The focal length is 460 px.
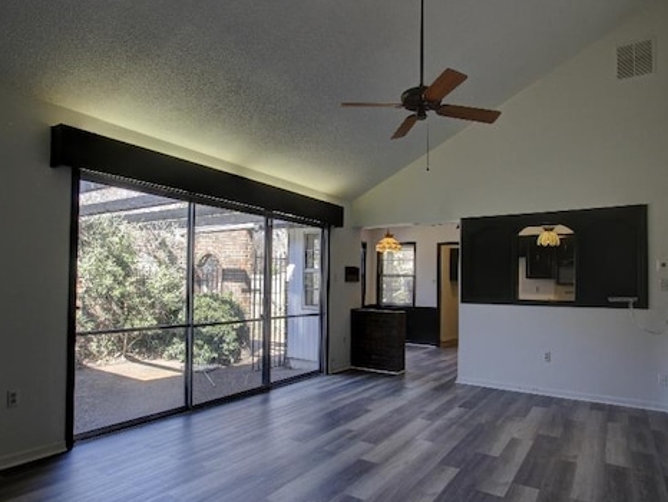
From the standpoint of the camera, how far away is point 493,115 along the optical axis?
336 cm

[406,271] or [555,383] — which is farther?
[406,271]

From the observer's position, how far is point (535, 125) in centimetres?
581

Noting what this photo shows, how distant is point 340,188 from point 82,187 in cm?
359

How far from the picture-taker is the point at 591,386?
5309 mm

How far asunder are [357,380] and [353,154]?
3054mm

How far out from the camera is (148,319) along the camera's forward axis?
14.5ft

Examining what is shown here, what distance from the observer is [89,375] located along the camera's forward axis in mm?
4003

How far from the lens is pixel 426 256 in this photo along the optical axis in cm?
974

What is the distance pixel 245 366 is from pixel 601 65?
554 centimetres

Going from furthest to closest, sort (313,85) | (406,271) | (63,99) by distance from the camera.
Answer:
(406,271) > (313,85) > (63,99)

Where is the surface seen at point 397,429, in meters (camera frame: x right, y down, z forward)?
(0.60, 1.67, 4.23)

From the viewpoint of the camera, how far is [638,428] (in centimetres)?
433

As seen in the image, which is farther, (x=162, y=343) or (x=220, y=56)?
(x=162, y=343)

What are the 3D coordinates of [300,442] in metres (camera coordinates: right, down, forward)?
(-0.29, 1.63, 3.87)

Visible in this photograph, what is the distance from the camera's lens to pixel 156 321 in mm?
4497

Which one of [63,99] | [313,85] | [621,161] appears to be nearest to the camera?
[63,99]

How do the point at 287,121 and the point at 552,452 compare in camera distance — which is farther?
the point at 287,121

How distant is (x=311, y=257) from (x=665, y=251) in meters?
4.36

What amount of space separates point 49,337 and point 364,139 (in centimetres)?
388

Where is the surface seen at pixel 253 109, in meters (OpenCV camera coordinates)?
(-0.76, -1.33, 4.43)

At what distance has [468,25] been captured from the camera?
4350mm

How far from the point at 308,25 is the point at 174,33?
3.36ft
